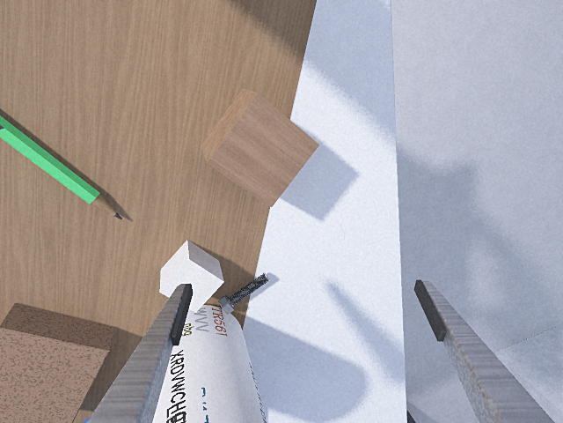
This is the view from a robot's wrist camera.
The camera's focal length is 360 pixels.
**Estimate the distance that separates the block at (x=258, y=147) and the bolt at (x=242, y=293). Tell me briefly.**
Approximately 0.123 m.

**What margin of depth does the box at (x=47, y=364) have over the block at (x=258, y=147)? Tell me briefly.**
About 0.032 m.

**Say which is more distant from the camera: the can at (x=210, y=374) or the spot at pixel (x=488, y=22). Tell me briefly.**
The farther one is the spot at pixel (x=488, y=22).

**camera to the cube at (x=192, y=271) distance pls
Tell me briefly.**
Looks like 0.227 m.

